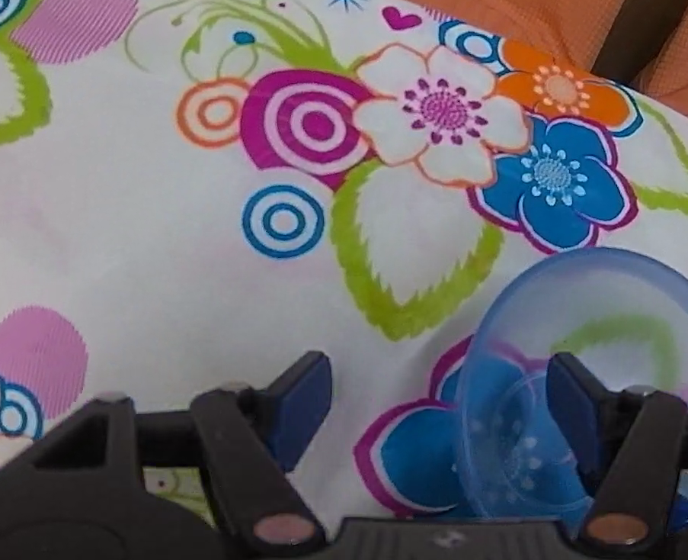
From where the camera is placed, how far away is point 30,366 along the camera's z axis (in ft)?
0.511

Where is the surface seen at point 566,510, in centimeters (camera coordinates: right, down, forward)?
(6.8, 7.6, 16.3)

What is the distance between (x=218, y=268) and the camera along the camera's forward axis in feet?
0.581

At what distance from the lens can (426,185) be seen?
20.0 cm

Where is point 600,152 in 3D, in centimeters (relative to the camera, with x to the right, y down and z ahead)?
(10.8, -5.4, 22.0)

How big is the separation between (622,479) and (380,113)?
169 millimetres

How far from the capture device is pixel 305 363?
5.36 inches

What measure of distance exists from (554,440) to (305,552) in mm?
134

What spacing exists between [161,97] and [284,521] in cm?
17.1

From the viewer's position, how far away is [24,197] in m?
0.173

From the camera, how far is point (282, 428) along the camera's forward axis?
114 mm

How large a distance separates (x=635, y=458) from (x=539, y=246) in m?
0.133

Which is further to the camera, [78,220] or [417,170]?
[417,170]

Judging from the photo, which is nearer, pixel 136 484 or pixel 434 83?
pixel 136 484

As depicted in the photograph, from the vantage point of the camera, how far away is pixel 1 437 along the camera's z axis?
146 mm

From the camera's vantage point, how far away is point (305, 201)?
0.190m

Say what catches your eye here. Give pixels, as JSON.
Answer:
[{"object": "translucent blue bowl", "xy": [610, 376]}]

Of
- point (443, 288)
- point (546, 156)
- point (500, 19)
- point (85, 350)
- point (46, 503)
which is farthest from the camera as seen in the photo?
point (500, 19)
